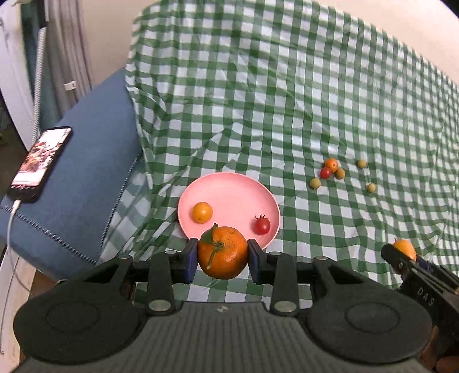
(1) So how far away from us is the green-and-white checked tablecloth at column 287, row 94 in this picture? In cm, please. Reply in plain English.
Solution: The estimated depth of the green-and-white checked tablecloth at column 287, row 94 from the camera is 57.8 cm.
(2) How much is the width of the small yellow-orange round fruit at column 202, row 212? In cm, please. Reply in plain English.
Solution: The small yellow-orange round fruit at column 202, row 212 has a width of 4.0 cm.
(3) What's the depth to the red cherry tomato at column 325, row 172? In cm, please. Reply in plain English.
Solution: The estimated depth of the red cherry tomato at column 325, row 172 from the camera is 51.2 cm.
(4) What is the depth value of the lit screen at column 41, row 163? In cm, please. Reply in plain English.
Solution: The lit screen at column 41, row 163 is at a depth of 24.0 cm.
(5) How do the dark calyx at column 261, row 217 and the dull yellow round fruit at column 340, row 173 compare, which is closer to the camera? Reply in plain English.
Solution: Between the dark calyx at column 261, row 217 and the dull yellow round fruit at column 340, row 173, the one more in the foreground is the dark calyx.
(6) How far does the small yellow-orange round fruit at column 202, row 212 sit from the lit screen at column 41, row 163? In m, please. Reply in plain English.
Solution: A straight line from the lit screen at column 41, row 163 to the small yellow-orange round fruit at column 202, row 212 would be 0.296 m long.
